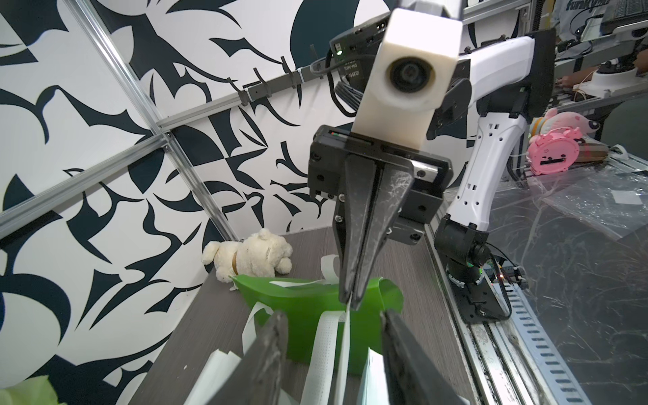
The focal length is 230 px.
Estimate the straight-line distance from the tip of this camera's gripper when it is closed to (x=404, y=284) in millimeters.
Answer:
494

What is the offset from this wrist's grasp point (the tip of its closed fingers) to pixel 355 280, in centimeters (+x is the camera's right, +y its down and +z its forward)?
(1.3, -0.9, 2.2)

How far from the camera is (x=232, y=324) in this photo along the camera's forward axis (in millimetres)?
584

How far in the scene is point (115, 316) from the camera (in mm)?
543

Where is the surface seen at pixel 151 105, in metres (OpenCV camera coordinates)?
(-0.551, -0.260, 0.697)

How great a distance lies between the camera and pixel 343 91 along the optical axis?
206 millimetres

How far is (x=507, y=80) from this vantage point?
1.158ft

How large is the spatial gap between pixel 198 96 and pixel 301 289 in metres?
0.643

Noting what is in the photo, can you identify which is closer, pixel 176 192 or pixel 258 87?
pixel 258 87

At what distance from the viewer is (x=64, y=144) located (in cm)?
50.7

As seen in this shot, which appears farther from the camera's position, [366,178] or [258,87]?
[258,87]

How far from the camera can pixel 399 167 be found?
0.146 m

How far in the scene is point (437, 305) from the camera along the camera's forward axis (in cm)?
47.3

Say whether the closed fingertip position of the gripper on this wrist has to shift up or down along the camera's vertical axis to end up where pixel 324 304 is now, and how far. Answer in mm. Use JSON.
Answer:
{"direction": "down", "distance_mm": 79}

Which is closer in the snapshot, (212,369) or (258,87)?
(212,369)

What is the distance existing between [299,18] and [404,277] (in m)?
0.643

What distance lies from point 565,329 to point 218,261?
2.514ft

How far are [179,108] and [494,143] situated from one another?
2.726ft

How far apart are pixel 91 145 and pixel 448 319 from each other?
89.5cm

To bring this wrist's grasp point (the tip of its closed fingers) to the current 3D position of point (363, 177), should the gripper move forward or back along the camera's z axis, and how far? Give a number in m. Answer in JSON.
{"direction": "forward", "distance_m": 0.048}

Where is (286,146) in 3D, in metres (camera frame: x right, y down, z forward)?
(-0.140, -0.147, 0.728)

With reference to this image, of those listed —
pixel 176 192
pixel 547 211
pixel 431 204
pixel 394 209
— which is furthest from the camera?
pixel 176 192

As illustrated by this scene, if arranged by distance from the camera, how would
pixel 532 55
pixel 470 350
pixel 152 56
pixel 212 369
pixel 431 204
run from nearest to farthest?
1. pixel 431 204
2. pixel 212 369
3. pixel 532 55
4. pixel 470 350
5. pixel 152 56

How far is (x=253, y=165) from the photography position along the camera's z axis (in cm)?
77.6

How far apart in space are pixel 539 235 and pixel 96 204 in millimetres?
1051

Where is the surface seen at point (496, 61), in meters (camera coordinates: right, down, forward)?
(0.243, -0.183, 0.331)

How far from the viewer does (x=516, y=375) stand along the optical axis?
0.353m
